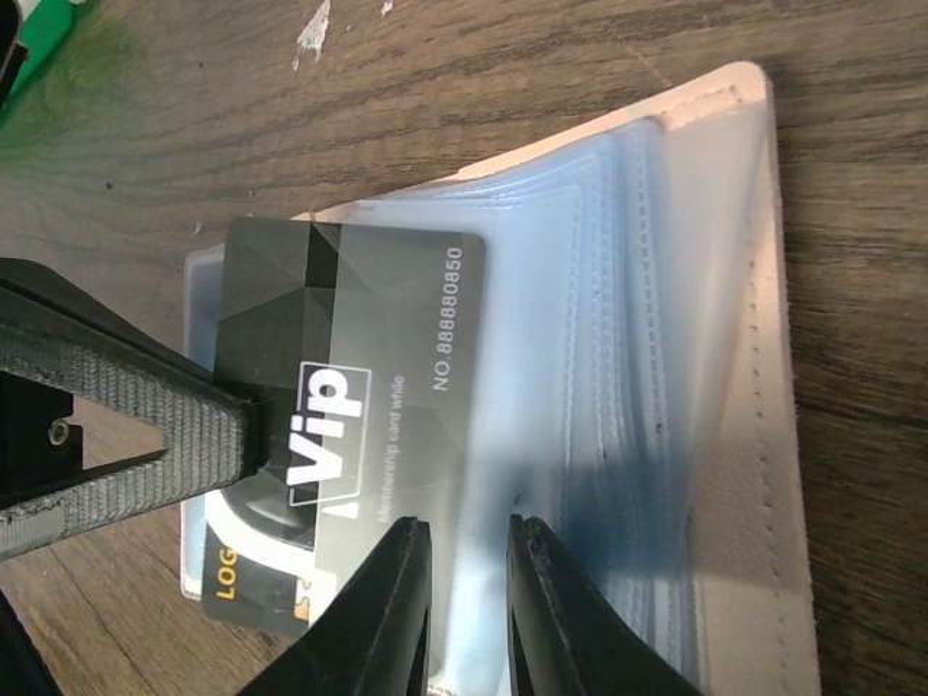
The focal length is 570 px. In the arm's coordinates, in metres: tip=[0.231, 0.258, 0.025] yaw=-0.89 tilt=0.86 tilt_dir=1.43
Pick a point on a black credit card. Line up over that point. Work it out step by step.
Black credit card: at (377, 377)
Spot straight below the gripper: (499, 545)
Offset right in the picture ≈ -0.020 m
Offset up in the picture ≈ 0.031 m
Picture right, in the arm's axes = (cos(yaw), sin(yaw)) = (cos(-0.89), sin(-0.89)) = (0.629, -0.777)
Picture up, in the arm's axes = (-sin(yaw), cos(yaw)) = (0.777, 0.629)
Move = offset right × picture right + offset up × picture up = -0.020 × (0.629, -0.777) + 0.031 × (0.777, 0.629) = (0.012, 0.035) m
Goal = tip + move = (0.231, 0.258) + (0.012, 0.035) = (0.243, 0.293) m
Length of the move = √(0.012² + 0.035²) = 0.037 m
Lined up to begin with (within 0.02 m)? 0.037 ≥ 0.02, so no
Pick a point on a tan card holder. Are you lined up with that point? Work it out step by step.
Tan card holder: at (754, 363)
Spot straight below the gripper: (499, 545)
Offset right in the picture ≈ 0.044 m
Offset up in the picture ≈ 0.030 m
Picture right, in the arm's axes = (cos(yaw), sin(yaw)) = (cos(-0.89), sin(-0.89)) = (0.629, -0.777)
Picture up, in the arm's axes = (-sin(yaw), cos(yaw)) = (0.777, 0.629)
Move = offset right × picture right + offset up × picture up = 0.044 × (0.629, -0.777) + 0.030 × (0.777, 0.629) = (0.051, -0.015) m
Goal = tip + move = (0.231, 0.258) + (0.051, -0.015) = (0.282, 0.243) m
Length of the move = √(0.051² + (-0.015)²) = 0.053 m
Lined up (within 0.02 m)? 0.053 ≥ 0.02, so no
